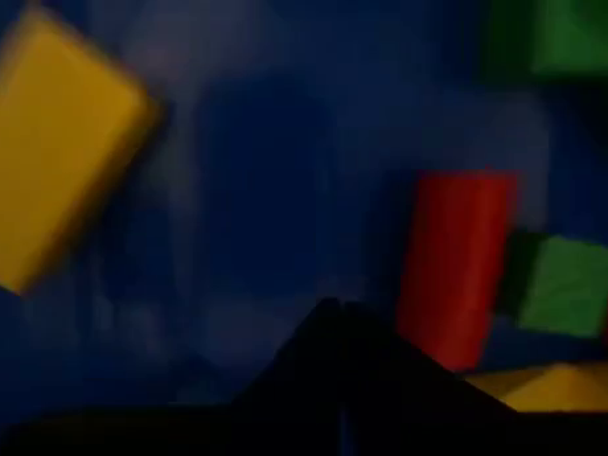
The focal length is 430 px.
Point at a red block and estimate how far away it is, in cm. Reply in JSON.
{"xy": [467, 200], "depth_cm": 11.3}
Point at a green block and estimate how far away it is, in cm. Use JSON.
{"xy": [563, 271], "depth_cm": 12.0}
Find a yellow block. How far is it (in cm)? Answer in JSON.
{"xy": [44, 139], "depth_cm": 9.5}
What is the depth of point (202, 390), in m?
0.144
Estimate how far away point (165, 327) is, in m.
0.137
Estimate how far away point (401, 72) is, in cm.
13.2
